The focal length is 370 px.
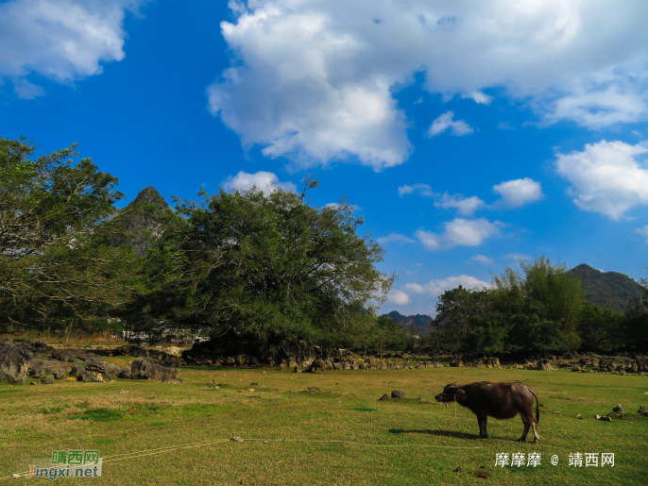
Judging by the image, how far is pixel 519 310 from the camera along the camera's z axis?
118 feet

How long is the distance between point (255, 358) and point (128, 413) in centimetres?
1706

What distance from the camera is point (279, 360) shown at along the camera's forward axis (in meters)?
23.2

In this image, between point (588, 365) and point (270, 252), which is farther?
point (588, 365)

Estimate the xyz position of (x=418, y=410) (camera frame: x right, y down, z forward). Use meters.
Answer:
(2.11, 3.75, 8.16)

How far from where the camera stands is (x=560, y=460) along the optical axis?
15.4 ft

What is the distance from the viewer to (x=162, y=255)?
19937 millimetres

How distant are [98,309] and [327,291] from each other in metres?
14.8

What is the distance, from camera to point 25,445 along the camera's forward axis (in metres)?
5.13

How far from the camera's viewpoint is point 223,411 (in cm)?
796

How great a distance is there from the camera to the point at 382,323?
44.9 metres

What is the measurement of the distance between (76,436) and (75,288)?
11436 millimetres

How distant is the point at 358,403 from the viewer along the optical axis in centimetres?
931

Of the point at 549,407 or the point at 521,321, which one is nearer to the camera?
the point at 549,407

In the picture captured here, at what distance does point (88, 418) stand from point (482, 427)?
22.8ft

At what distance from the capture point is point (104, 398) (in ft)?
27.6

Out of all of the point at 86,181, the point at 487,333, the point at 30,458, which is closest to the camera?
the point at 30,458

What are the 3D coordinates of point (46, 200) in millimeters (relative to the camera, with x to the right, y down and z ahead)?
(-10705, -1632, 14038)

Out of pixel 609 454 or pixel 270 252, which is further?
pixel 270 252

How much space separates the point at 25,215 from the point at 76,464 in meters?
12.1

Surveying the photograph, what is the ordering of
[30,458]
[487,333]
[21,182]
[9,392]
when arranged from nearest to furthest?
[30,458] < [9,392] < [21,182] < [487,333]

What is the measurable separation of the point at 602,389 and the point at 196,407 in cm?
1456

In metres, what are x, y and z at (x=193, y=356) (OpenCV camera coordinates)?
(-9.54, 8.27, 26.59)
